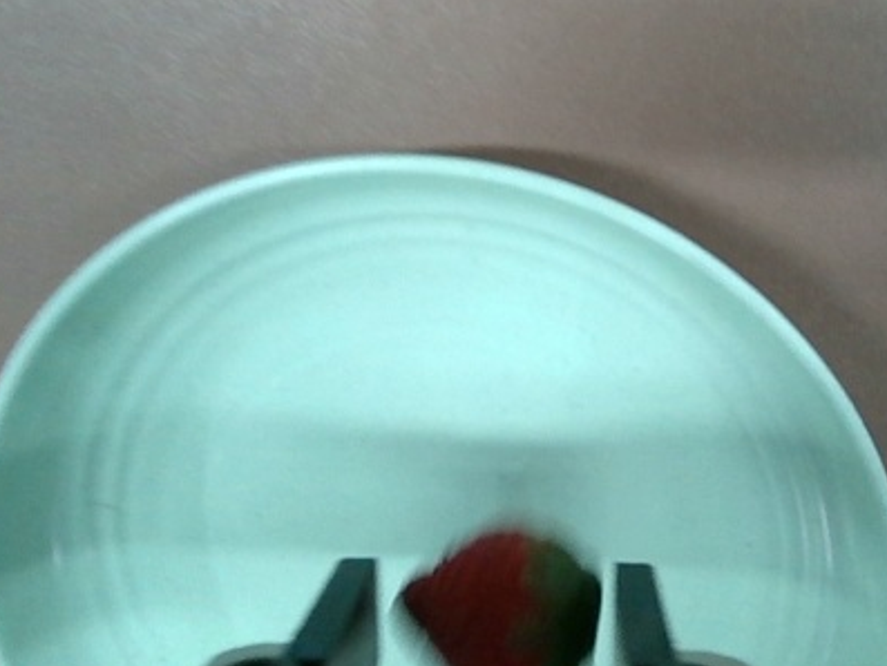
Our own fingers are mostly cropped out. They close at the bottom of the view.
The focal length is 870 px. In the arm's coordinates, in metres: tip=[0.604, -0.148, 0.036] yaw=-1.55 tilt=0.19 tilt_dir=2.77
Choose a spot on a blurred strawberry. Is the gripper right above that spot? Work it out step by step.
Blurred strawberry: at (497, 613)
Where the gripper would land: (493, 641)
Error right in the picture ~ 0.001 m
Error up in the picture ~ 0.005 m
Picture right, in the arm's axes = (cos(yaw), sin(yaw)) = (cos(-1.55), sin(-1.55)) = (0.021, -1.000)
Picture up, in the arm's axes = (-sin(yaw), cos(yaw)) = (1.000, 0.021)
Move = error right * picture right + error up * picture up = 0.001 * (0.021, -1.000) + 0.005 * (1.000, 0.021) = (0.005, -0.001) m
Goal = tip + move = (0.604, -0.148) + (0.005, -0.001) = (0.609, -0.149) m
Distance to move = sqrt(0.005**2 + (-0.001)**2) = 0.005 m
Lined up (within 0.02 m)? 0.005 < 0.02, so yes
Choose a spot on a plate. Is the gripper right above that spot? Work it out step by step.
Plate: at (387, 349)
Where the gripper would land: (493, 641)
Error right in the picture ~ -0.026 m
Error up in the picture ~ 0.047 m
Picture right, in the arm's axes = (cos(yaw), sin(yaw)) = (cos(-1.55), sin(-1.55)) = (0.021, -1.000)
Picture up, in the arm's axes = (-sin(yaw), cos(yaw)) = (1.000, 0.021)
Move = error right * picture right + error up * picture up = -0.026 * (0.021, -1.000) + 0.047 * (1.000, 0.021) = (0.046, 0.027) m
Goal = tip + move = (0.604, -0.148) + (0.046, 0.027) = (0.650, -0.121) m
Distance to move = sqrt(0.046**2 + 0.027**2) = 0.053 m
Lined up (within 0.02 m)? 0.053 >= 0.02, so no
